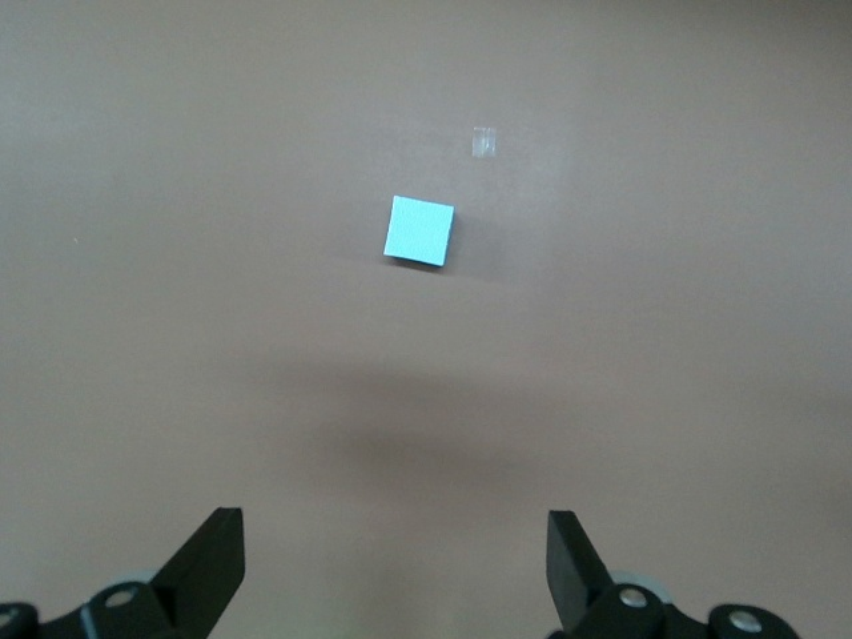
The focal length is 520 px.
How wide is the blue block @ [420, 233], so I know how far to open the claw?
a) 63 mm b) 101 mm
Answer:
a
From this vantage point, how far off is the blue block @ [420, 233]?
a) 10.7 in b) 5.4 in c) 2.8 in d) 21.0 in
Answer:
d
